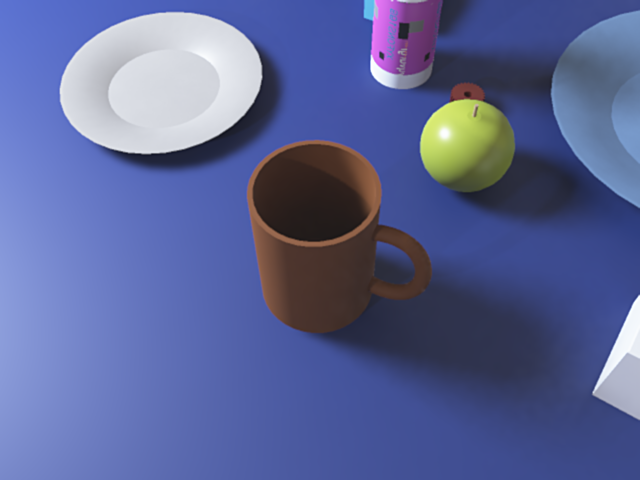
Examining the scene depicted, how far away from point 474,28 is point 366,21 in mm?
96

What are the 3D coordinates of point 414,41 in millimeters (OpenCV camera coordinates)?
(73, -152, 538)

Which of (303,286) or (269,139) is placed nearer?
(303,286)

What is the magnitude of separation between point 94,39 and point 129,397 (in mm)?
323

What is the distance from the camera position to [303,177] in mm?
435

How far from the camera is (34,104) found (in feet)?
1.886

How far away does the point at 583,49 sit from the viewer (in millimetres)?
575

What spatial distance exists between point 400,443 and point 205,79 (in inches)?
13.24

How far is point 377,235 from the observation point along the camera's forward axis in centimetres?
39.3

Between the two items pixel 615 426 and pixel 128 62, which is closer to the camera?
pixel 615 426

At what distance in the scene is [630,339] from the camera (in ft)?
1.280

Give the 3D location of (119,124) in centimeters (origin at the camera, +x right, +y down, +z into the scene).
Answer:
(-15.7, -9.1, 55.0)

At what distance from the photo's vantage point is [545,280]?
47.5cm

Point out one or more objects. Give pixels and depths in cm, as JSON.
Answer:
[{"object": "mug", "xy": [320, 210], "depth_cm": 46.5}]

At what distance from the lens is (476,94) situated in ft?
1.816

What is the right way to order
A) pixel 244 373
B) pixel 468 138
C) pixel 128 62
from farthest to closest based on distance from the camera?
1. pixel 128 62
2. pixel 468 138
3. pixel 244 373

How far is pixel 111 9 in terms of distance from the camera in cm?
64.1

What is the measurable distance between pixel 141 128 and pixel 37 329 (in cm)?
17.8
